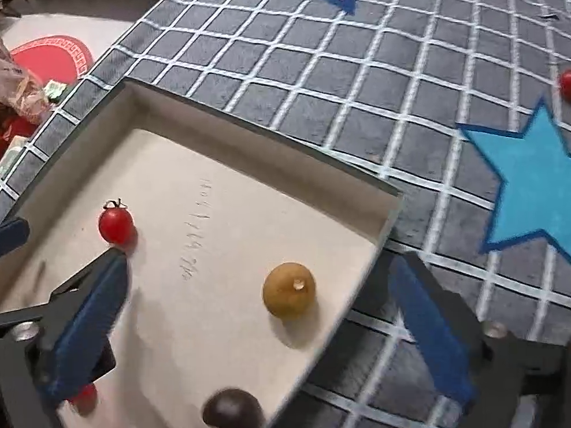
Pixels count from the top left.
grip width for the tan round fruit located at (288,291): 0.9 in
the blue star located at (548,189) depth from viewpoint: 6.6 in
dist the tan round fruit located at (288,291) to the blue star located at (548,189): 6.8 in
